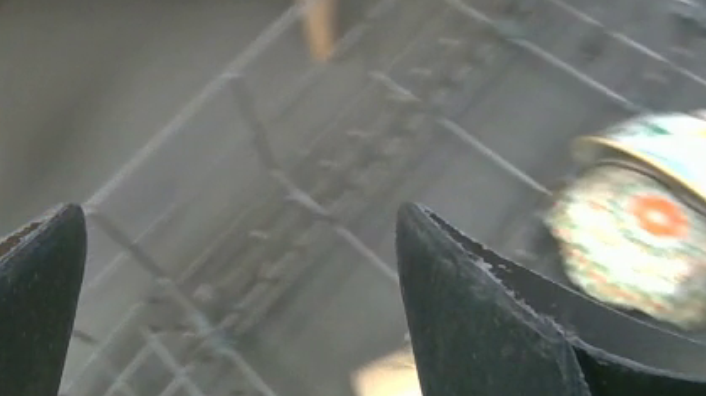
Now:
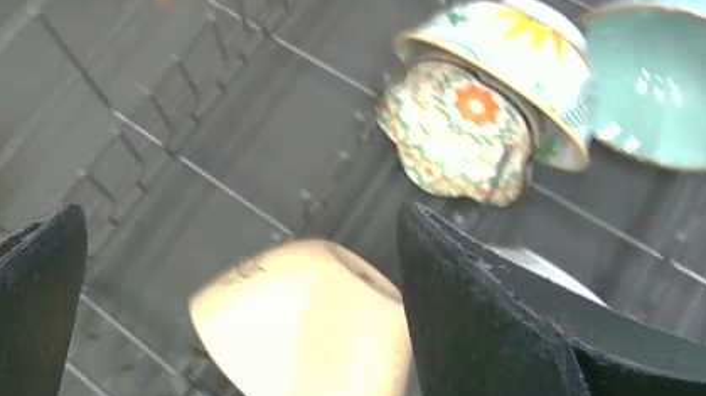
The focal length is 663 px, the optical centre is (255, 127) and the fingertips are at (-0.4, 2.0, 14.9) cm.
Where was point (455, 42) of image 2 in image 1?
[651, 153]
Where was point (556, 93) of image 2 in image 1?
out of view
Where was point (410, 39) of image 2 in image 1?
[594, 142]
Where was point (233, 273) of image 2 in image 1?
[400, 357]
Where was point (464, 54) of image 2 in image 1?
[659, 166]
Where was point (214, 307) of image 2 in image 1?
[390, 394]
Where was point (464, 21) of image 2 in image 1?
[665, 134]
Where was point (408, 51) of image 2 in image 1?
[588, 152]
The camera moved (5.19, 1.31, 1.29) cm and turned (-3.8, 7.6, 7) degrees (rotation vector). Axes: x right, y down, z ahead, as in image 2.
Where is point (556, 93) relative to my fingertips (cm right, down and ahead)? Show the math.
In image 1: out of view, so can't triangulate
Depth ≈ 31.1 cm
Right of the camera = (x - centre x) * depth / focal length = (556 - 255) * 31.1 / 663 = 14.1 cm
Down from the camera = (y - centre y) * depth / focal length = (93 - 127) * 31.1 / 663 = -1.6 cm
Offset = (right, down, depth) - fingertips = (14.1, -1.6, 31.1) - (-0.4, 2.0, 14.9) = (14.5, -3.6, 16.2) cm
Is that point where the fingertips would close? no
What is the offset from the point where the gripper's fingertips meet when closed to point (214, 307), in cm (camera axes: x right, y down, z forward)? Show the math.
In image 1: (390, 394)
Lens distortion: small
Without the rotation = (390, 394) rotated by (3.8, -7.6, -7) degrees = (326, 327)
Shift in x = 326 - 214 = 112 px
Pixels from centre = 326 - 255 = 71 px
Depth = (focal length * move right - pixels from centre * move ahead) / shift = (663 * 5.19 - 71 * 1.29) / 112 = (3440.97 - 91.59) / 112 = 3349.38 / 112 = 29.9 cm
Right of the camera = (x - centre x) * depth / focal length = (214 - 255) * 29.9 / 663 = -1.8 cm
Down from the camera = (y - centre y) * depth / focal length = (307 - 127) * 29.9 / 663 = 8.1 cm
Offset = (right, down, depth) - fingertips = (-1.8, 8.1, 29.9) - (-0.4, 2.0, 14.9) = (-1.4, 6.1, 15.0) cm
Is that point where the fingertips would close? no
